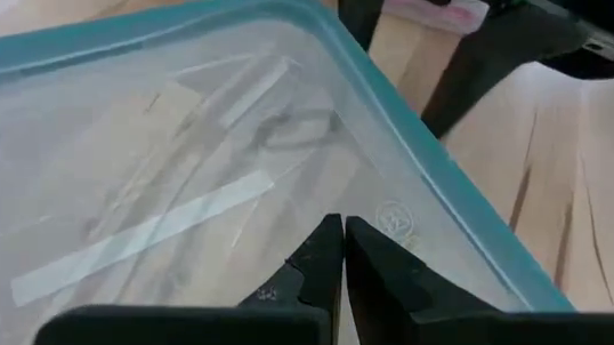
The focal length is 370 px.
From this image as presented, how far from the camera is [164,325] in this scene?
0.036m

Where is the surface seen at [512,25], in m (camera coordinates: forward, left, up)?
(0.128, -0.071, 0.051)

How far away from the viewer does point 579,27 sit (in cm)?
12.3

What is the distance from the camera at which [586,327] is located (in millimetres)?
35

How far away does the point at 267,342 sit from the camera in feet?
0.120

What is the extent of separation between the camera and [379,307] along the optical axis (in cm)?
6.6

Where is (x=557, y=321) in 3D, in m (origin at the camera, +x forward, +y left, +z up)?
(0.035, -0.023, -0.014)

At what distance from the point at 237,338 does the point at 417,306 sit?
32 mm

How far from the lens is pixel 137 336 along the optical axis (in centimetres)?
3.7

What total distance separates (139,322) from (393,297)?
40 mm

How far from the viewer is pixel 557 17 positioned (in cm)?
12.2

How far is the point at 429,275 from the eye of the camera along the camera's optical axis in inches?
2.72

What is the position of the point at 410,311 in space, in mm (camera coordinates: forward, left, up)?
(55, -15, -21)

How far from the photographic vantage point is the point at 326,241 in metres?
0.084

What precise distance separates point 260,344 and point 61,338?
0.069 feet
